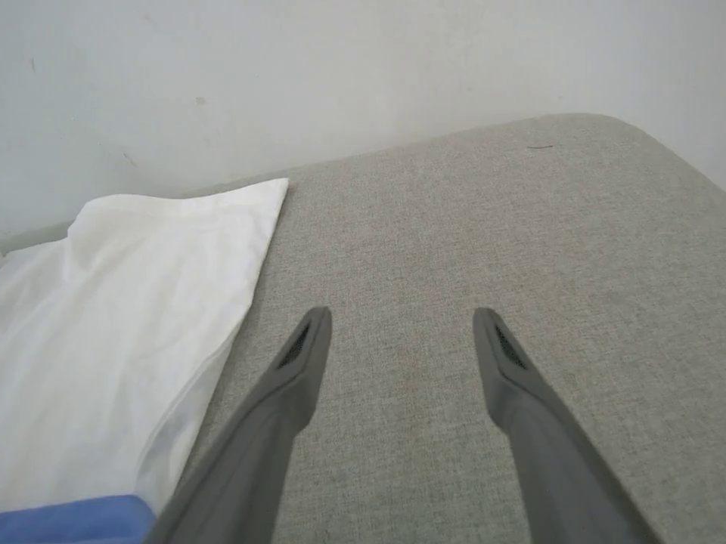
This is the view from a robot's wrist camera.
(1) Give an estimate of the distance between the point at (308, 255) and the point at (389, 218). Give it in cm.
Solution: Looks like 6.2 cm.
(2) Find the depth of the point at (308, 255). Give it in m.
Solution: The point at (308, 255) sits about 0.255 m away.
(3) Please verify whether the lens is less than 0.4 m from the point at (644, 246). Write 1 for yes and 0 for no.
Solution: 1
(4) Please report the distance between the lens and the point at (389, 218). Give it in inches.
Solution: That's 10.6 in.
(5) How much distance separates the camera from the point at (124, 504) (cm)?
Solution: It's 16.1 cm away.
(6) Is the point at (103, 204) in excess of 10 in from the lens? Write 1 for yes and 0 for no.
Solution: 1
